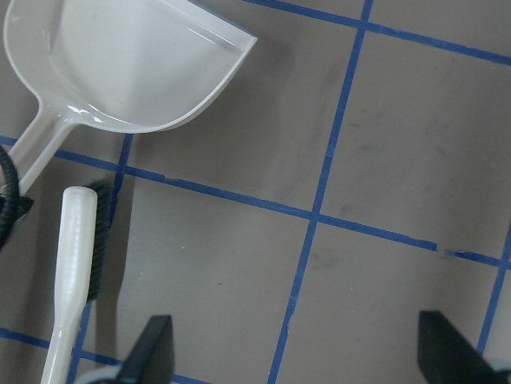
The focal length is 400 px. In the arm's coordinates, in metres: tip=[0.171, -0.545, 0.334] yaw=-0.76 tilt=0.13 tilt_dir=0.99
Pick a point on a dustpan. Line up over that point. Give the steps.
Dustpan: pixel (115, 53)
Going straight down, the gripper lands at: (282, 233)
Error right in the picture ≈ -0.197 m
Error up in the picture ≈ 0.221 m
Picture right, in the arm's axes = (cos(yaw), sin(yaw)) = (cos(-0.76), sin(-0.76)) = (0.725, -0.689)
Picture up, in the arm's axes = (-sin(yaw), cos(yaw)) = (0.689, 0.725)
Move = error right × picture right + error up × picture up = -0.197 × (0.725, -0.689) + 0.221 × (0.689, 0.725) = (0.009, 0.296) m
Target = tip + move = (0.171, -0.545) + (0.009, 0.296) = (0.180, -0.249) m
Length of the move = √(0.009² + 0.296²) = 0.296 m
Lined up before the move (within 0.02 m)? 0.296 ≥ 0.02, so no
